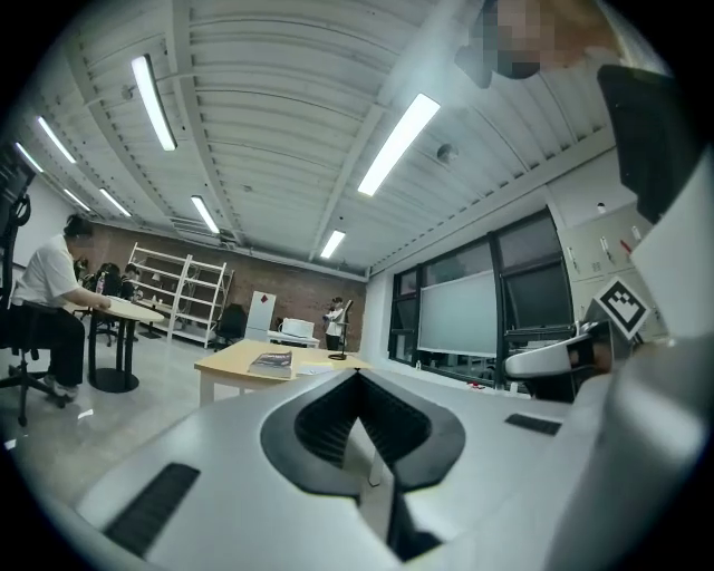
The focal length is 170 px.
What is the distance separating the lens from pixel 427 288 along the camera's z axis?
129.54 inches

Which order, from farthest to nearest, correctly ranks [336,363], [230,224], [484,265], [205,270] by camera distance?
[205,270]
[230,224]
[484,265]
[336,363]

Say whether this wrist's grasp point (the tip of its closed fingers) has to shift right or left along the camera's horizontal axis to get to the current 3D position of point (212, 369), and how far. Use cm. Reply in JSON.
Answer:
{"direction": "left", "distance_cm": 59.3}

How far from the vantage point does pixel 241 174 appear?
6.443 ft

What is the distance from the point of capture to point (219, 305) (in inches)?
138.07

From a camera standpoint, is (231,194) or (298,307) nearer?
(231,194)

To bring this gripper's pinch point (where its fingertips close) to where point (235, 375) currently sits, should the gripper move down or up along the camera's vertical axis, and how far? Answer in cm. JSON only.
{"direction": "down", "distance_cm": 30.9}

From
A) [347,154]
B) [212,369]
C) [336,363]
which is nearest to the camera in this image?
[212,369]

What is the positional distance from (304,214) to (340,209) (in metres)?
0.747

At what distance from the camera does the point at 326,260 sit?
4.852 m

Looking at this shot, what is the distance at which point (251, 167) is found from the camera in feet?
6.091

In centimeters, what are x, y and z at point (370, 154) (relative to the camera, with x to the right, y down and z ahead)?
(17.2, -152.2, 164.0)

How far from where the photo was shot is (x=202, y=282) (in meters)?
3.077

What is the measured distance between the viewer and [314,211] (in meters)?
2.787

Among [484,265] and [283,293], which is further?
[283,293]

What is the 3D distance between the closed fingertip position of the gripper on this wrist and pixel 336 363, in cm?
116.5

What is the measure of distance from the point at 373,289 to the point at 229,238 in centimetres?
415.8

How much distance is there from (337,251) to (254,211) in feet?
7.004

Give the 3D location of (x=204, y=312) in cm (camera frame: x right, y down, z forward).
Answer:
(-381.6, 66.3, 339.2)

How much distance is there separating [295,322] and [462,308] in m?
2.719

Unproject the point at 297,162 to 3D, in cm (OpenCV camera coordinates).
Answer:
(-74.8, -159.5, 180.4)

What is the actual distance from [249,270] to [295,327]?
2.704 metres

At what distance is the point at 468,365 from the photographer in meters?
2.165

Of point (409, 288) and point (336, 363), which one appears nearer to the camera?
point (336, 363)

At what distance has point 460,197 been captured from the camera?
2.015 m

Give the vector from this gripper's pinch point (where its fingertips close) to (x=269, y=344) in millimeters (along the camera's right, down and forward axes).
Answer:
(-813, 483, 1316)

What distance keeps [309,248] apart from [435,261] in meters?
3.046
